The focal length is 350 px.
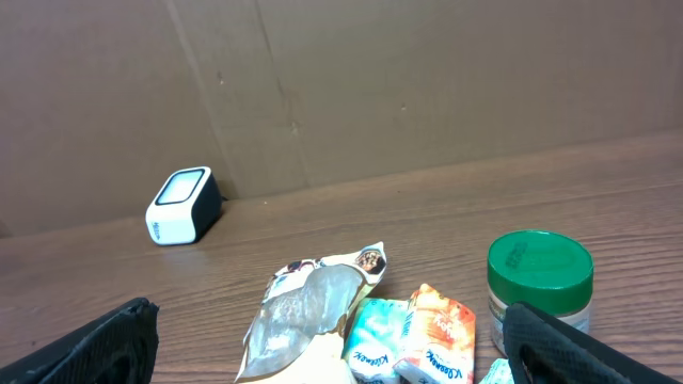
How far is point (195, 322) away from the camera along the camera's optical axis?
0.386m

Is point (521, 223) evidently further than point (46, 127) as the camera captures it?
No

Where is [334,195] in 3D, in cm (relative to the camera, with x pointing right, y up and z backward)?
(-0.7, -0.9, -60.0)

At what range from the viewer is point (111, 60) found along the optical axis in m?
0.599

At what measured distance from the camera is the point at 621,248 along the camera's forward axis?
13.47 inches

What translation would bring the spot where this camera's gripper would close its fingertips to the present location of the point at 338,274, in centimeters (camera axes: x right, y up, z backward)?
(0.0, -4.4, -23.1)

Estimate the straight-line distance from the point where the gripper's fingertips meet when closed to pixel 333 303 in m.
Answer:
0.212

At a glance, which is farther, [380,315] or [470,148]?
[470,148]

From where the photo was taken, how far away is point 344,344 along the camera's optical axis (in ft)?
0.924

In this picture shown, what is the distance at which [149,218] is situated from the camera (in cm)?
55.8

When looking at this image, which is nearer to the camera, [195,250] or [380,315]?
[380,315]

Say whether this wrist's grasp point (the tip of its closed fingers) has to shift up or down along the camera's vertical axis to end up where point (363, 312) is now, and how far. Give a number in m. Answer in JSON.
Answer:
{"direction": "down", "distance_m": 0.072}

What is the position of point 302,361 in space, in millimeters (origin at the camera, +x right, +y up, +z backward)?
(-27, -126, -254)

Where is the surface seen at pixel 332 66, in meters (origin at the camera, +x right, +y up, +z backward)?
(-0.010, 0.200, -0.557)

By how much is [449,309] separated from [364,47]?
1.362 feet

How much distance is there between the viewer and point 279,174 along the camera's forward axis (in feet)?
2.157

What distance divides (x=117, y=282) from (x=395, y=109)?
0.503m

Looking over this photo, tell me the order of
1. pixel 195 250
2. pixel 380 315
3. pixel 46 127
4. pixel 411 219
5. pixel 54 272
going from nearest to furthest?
pixel 380 315 → pixel 411 219 → pixel 195 250 → pixel 54 272 → pixel 46 127

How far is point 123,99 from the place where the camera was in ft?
2.068

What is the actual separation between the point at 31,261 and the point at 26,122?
0.278 meters

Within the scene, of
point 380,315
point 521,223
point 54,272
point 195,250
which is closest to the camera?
point 380,315

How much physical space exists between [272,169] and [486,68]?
1.316ft

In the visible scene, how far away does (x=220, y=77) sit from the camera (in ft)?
1.928

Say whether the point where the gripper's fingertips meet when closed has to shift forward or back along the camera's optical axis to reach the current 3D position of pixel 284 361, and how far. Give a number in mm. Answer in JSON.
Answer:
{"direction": "forward", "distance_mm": 176}

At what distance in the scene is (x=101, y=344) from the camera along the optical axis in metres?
0.073

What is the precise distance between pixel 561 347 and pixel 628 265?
1.109ft

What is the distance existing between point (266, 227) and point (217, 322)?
197 mm
